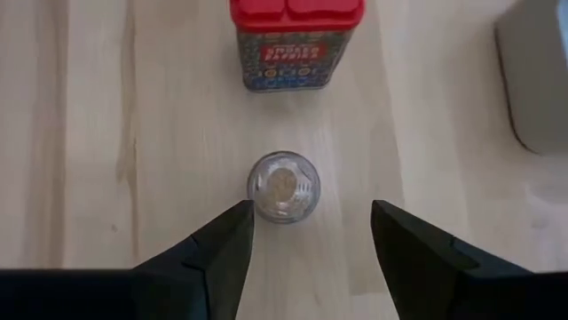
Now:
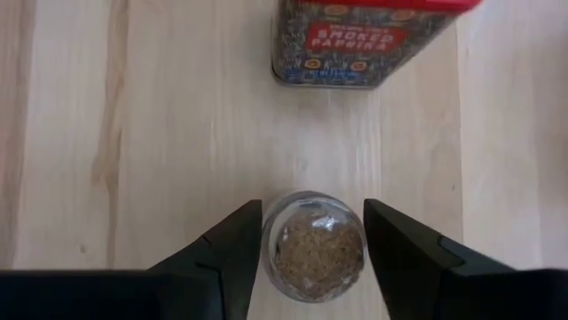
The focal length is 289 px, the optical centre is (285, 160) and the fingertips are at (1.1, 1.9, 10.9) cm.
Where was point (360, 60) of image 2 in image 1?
[304, 67]
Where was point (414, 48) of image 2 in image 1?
[337, 54]
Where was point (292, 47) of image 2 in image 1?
[252, 63]
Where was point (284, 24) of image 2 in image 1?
[243, 48]
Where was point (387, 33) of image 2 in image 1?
[313, 46]
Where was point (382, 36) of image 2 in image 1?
[311, 48]
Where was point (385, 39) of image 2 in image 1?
[314, 50]
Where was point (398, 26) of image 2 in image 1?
[317, 41]
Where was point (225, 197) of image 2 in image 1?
[218, 183]
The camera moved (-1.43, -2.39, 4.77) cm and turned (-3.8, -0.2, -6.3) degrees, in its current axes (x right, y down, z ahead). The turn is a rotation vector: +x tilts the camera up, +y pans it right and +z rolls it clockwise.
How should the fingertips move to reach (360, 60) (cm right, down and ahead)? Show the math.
In image 1: (304, 67)
Lens distortion: small
With the camera's turn undone = (304, 67) rotated by (3.8, 0.2, 6.3) degrees = (317, 48)
Parallax in x = 317 - 360 = -43 px
Pixels from centre = 317 - 285 = 32 px
Depth = (focal length * move right - pixels from centre * move ahead) / parallax = (289 * (-1.43) - 32 * 4.77) / (-43) = (-413.27 - 152.64) / (-43) = -565.91 / (-43) = 13.2 cm
Right of the camera = (x - centre x) * depth / focal length = (360 - 285) * 13.2 / 289 = 3.4 cm
Down from the camera = (y - centre y) * depth / focal length = (60 - 160) * 13.2 / 289 = -4.6 cm
Offset = (right, down, depth) - fingertips = (3.4, -4.6, 13.2) - (1.1, 1.9, 10.9) = (2.3, -6.5, 2.3) cm
Would closing now pinch that exact spot? no
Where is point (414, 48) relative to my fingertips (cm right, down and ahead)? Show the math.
In image 1: (337, 54)
Lens distortion: small
With the camera's turn undone = (337, 54) rotated by (3.8, 0.2, 6.3) degrees = (352, 38)
Parallax in x = 352 - 414 = -62 px
Pixels from centre = 352 - 285 = 67 px
Depth = (focal length * move right - pixels from centre * move ahead) / parallax = (289 * (-1.43) - 67 * 4.77) / (-62) = (-413.27 - 319.59) / (-62) = -732.86 / (-62) = 11.8 cm
Right of the camera = (x - centre x) * depth / focal length = (414 - 285) * 11.8 / 289 = 5.3 cm
Down from the camera = (y - centre y) * depth / focal length = (48 - 160) * 11.8 / 289 = -4.6 cm
Offset = (right, down, depth) - fingertips = (5.3, -4.6, 11.8) - (1.1, 1.9, 10.9) = (4.2, -6.5, 0.9) cm
Would closing now pinch that exact spot? no
